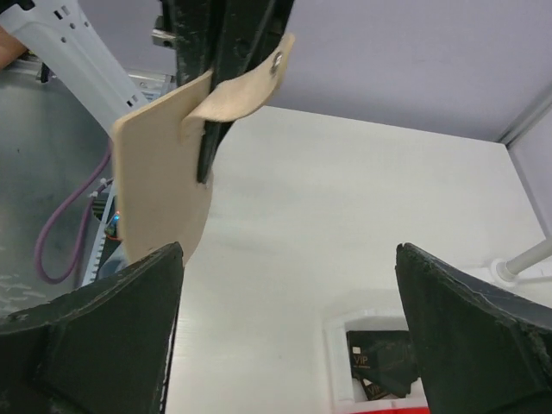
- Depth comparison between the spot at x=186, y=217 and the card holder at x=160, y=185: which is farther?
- The spot at x=186, y=217, it's more distant.
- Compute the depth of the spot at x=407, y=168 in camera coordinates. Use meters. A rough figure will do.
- It's roughly 0.76m from the lens.
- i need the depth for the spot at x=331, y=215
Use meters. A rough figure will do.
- Roughly 0.66m.
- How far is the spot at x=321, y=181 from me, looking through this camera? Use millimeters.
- Around 695mm.
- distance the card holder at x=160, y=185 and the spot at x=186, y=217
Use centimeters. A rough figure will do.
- Approximately 5cm.
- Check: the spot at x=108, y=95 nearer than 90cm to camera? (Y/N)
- Y
